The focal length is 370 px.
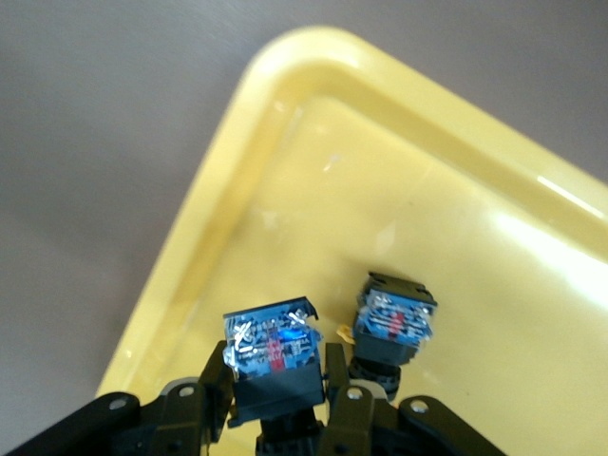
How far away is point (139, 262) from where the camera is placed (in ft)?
0.723

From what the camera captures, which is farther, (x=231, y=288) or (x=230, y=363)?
(x=231, y=288)

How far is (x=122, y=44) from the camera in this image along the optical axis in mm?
192

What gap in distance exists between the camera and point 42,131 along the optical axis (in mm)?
207

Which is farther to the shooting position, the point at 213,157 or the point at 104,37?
the point at 104,37

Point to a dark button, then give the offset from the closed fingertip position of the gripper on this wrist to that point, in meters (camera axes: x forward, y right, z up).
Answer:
(274, 356), offset (-0.024, -0.002, 0.011)

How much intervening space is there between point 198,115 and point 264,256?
85 millimetres

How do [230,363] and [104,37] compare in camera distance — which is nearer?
[230,363]

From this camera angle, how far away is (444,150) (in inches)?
7.14

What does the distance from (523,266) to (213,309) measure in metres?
0.179

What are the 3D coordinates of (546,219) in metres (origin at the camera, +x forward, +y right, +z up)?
(0.190, 0.126, 0.005)

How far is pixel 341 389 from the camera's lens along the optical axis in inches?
4.64

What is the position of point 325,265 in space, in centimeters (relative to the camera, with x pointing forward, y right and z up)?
(20.9, 1.1, -2.0)

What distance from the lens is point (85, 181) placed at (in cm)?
21.1

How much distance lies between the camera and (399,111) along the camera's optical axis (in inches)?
6.66

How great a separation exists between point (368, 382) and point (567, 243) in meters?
0.140

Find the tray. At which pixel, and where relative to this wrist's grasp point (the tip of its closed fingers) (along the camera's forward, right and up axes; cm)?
(313, 161), offset (3.2, 1.5, 9.6)

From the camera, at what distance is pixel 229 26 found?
0.185 m

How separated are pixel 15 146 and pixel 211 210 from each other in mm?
133
